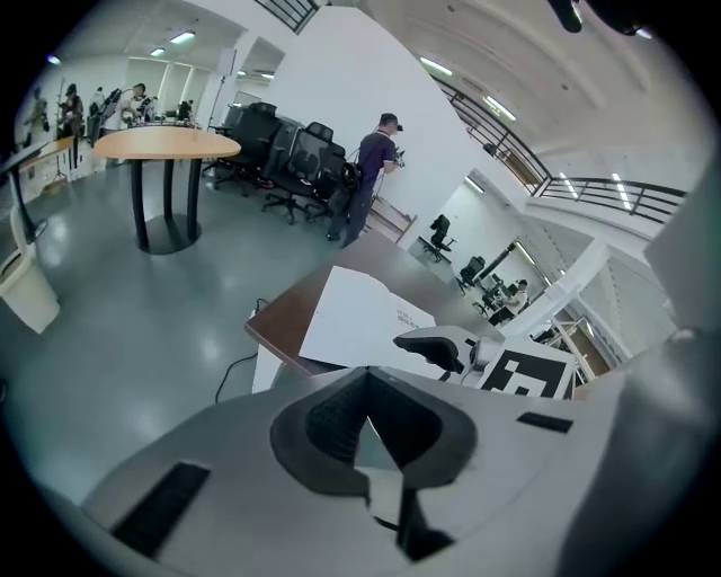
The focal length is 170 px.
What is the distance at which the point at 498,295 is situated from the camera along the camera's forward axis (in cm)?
446.1

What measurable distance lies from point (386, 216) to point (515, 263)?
16.765ft

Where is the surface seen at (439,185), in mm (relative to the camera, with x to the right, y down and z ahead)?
(1134, -1509, 2216)

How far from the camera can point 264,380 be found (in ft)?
1.26

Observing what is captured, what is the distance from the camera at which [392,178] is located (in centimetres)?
229.1

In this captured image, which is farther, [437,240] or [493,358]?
[437,240]

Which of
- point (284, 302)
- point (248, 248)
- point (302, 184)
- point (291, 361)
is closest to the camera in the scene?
point (291, 361)

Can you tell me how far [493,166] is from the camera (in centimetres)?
268.4

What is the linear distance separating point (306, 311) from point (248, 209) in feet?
6.82

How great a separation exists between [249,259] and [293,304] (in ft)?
4.20

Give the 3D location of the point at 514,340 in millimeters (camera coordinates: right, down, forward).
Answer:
(128, 47, 114)

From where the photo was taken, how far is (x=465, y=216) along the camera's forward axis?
447.7cm

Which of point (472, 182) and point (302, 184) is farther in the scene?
point (472, 182)

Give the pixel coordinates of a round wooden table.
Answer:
(169, 144)

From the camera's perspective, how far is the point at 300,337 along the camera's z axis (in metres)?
0.26

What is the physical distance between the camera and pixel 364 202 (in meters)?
1.76

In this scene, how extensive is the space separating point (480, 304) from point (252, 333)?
19.193 feet

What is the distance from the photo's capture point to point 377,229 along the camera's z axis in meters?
2.69
